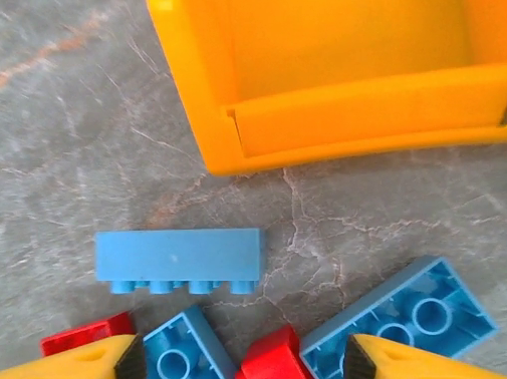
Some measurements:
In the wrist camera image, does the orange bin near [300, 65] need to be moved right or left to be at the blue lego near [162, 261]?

left

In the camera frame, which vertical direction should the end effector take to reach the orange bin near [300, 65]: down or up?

up

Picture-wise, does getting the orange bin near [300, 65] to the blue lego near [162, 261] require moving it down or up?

down

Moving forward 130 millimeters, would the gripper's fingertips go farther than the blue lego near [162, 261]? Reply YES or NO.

YES

